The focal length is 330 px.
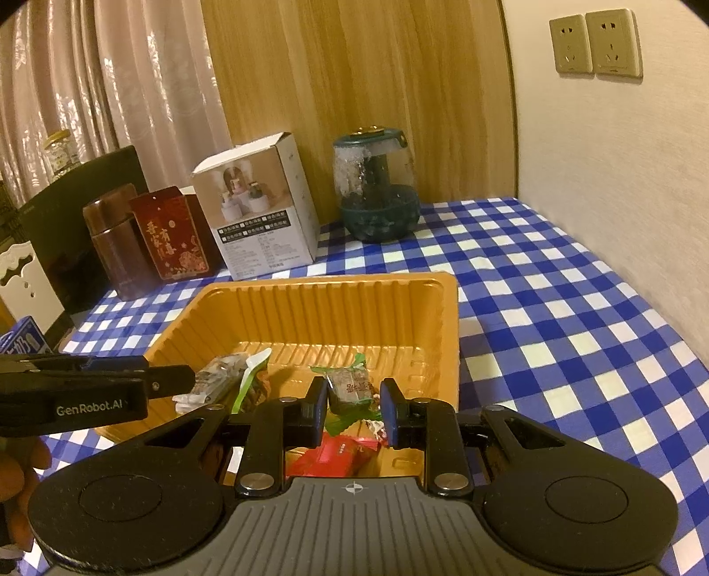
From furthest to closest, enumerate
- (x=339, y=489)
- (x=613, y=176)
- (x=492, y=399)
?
(x=613, y=176) > (x=492, y=399) > (x=339, y=489)

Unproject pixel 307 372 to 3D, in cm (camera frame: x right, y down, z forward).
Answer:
(-4.4, 6.2, 30.7)

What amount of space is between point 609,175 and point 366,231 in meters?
0.36

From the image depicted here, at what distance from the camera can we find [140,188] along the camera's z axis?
790 mm

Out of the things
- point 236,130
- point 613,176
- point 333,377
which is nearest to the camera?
point 333,377

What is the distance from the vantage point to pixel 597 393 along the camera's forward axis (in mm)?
215

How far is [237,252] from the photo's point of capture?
46.6cm

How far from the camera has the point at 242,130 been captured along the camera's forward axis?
1.580ft

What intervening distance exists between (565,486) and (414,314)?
0.25 metres

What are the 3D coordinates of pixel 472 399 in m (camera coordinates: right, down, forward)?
(0.095, 0.075, 0.248)

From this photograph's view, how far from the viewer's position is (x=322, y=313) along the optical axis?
32.0cm

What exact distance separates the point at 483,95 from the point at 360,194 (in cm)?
30.5

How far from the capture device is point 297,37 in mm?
396

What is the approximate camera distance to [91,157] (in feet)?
3.55

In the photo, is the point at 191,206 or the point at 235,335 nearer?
the point at 235,335

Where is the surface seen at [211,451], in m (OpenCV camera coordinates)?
(-0.034, 0.035, 0.069)

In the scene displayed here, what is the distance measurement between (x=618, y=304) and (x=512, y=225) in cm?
23.4

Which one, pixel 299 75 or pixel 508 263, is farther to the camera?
pixel 299 75

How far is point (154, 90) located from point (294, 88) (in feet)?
3.75

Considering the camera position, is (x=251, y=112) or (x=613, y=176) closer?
(x=613, y=176)

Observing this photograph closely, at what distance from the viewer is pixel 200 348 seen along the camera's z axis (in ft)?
1.05

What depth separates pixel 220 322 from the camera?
0.35m

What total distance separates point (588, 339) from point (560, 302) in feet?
0.21
